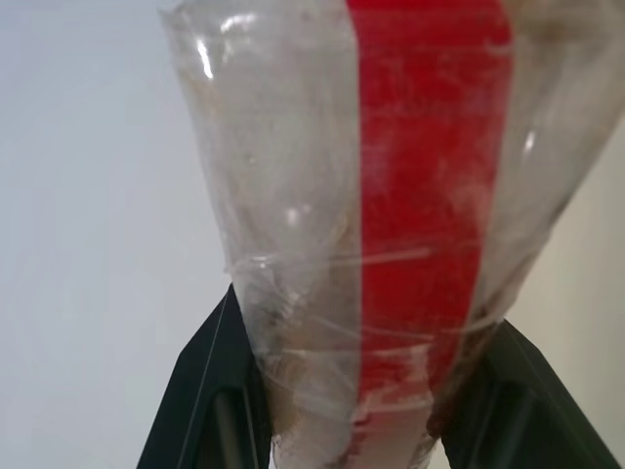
Find the depth of pixel column 202, row 354. Tell me briefly.
It's about 3 inches away.
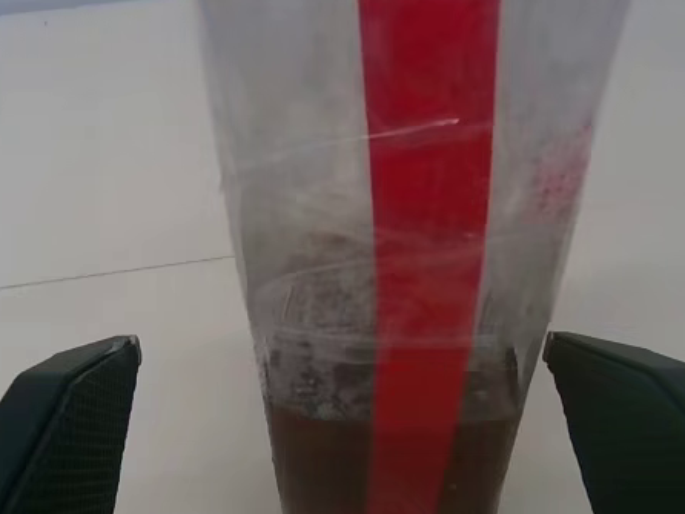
Find the depth of pixel column 466, row 181. Tell me briefly.
It's about 3 inches away.
